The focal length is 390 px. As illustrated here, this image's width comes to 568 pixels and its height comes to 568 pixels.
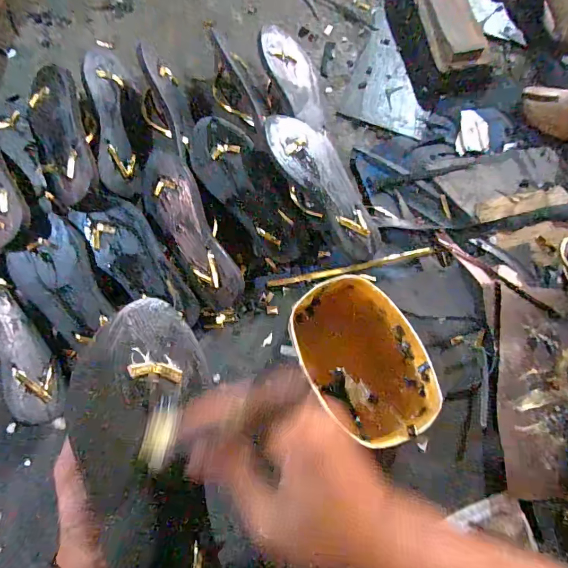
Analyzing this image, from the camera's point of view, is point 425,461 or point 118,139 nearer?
point 425,461

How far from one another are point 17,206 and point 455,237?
23.61 inches

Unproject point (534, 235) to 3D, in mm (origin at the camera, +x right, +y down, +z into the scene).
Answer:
(374, -72, 577)

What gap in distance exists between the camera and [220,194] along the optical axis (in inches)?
21.22

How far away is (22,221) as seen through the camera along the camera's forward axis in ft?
1.632

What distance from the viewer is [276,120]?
0.548 meters

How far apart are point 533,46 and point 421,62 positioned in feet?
0.639

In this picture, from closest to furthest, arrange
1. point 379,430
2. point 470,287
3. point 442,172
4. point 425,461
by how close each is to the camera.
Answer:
point 379,430 → point 425,461 → point 470,287 → point 442,172

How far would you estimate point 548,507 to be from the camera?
1.538 ft

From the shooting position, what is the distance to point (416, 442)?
0.496 metres

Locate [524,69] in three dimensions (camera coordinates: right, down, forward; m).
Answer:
(0.413, -0.368, 0.665)

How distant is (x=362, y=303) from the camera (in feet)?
1.548

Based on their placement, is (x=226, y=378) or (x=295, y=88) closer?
(x=226, y=378)

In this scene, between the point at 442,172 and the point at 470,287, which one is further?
the point at 442,172

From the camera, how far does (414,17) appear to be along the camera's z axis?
0.649 metres

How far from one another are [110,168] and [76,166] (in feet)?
0.137

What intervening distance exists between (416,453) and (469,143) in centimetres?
47.4

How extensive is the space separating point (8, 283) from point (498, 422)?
65.7 centimetres

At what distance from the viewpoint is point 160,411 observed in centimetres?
27.3

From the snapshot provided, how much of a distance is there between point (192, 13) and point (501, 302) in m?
0.701

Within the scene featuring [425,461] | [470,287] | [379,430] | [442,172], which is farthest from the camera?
[442,172]

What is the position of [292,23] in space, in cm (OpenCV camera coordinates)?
(1.4, -45.7, 67.8)

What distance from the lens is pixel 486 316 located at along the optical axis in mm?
524
